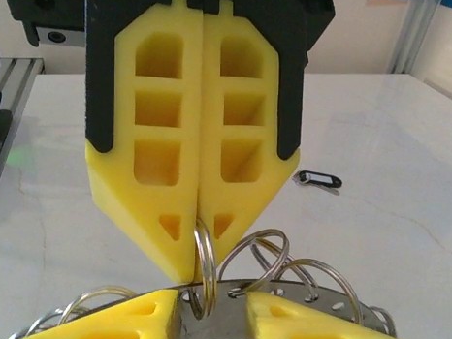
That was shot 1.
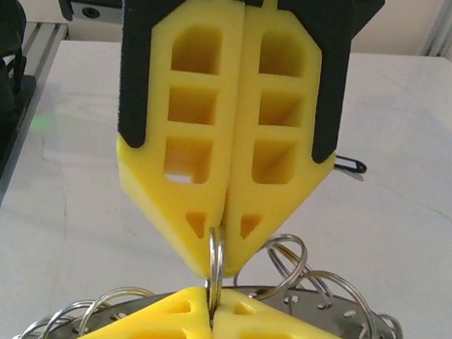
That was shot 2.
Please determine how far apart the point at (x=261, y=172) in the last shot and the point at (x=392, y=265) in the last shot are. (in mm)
About 267 mm.
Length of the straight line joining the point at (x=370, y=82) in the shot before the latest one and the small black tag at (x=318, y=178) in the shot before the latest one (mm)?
I get 378 mm.
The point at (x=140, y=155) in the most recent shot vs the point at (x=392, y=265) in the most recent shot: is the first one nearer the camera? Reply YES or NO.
YES.
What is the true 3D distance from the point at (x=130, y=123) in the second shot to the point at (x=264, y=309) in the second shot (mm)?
Somewhere around 48 mm.
